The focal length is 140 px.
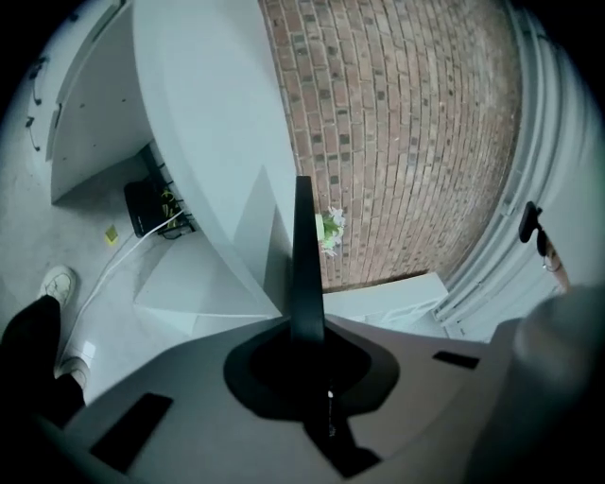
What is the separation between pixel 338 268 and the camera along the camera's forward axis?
3.550 ft

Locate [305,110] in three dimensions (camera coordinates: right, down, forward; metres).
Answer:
(0.017, -0.522, 0.443)

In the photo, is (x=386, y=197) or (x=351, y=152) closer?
(x=351, y=152)

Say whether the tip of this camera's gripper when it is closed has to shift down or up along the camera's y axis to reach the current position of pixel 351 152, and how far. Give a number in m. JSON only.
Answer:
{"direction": "up", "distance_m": 0.452}

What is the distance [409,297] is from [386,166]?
3.473ft

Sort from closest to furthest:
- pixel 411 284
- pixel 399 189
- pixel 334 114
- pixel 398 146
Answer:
pixel 334 114 < pixel 398 146 < pixel 399 189 < pixel 411 284

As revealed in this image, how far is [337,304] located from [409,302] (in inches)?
24.38

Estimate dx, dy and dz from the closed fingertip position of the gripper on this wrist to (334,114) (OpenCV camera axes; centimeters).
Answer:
(12.4, -56.7, 34.4)

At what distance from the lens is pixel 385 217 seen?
77.8 cm

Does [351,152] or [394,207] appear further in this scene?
[394,207]

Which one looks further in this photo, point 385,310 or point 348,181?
point 385,310

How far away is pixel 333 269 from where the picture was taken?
1.090m

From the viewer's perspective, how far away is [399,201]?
705 mm

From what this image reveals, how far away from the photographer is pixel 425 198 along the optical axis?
67.7 cm

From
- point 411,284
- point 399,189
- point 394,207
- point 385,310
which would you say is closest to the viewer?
point 399,189

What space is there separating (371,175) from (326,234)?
1.250 ft

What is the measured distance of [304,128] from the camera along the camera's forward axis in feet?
1.610

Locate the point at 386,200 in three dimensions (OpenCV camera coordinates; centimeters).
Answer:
(46.9, -22.8, 70.6)

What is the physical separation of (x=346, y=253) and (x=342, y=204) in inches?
15.29

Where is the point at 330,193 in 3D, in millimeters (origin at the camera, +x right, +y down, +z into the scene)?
(145, -245, 687)

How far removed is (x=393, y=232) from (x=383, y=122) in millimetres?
651

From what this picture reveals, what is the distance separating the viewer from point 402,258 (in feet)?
3.372

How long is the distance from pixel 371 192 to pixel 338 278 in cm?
75.5

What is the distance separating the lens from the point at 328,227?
59.5 centimetres

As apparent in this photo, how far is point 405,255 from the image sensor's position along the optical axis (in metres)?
1.007

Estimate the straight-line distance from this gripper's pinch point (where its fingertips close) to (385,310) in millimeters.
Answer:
1191
